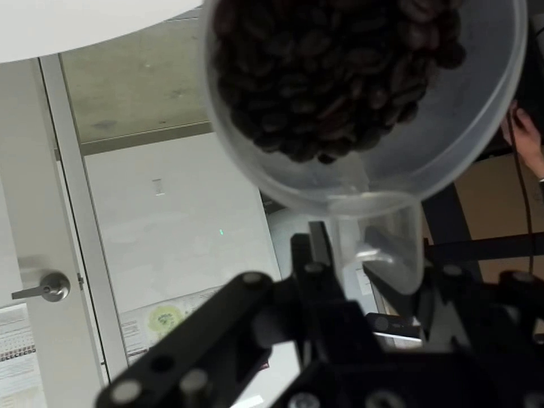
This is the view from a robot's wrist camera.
Query: Which of point x=18, y=82 and point x=171, y=238 is at the front, depth-wise?
Result: Point x=18, y=82
Query: distance from camera to the jug @ x=456, y=128?
Result: 0.136 m
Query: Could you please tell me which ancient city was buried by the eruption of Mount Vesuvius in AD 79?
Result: Pompeii was buried by the eruption of Mount Vesuvius in AD 79.
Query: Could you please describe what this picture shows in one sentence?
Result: A black robotic gripper is holding a translucent plastic cup of dark beans by its handle, with a door and a whiteboard-like panel in the background.
Query: How far is point x=52, y=147 from me, looking through this camera?
Result: 1.120 m
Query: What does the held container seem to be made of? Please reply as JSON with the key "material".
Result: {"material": "plastic"}
Query: Measure how far point x=84, y=327 and the jug @ x=456, y=128 are from each other.
Result: 1.148 m
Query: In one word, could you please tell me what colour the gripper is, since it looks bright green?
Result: Black
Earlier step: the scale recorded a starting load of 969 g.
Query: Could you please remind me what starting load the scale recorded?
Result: 969 g
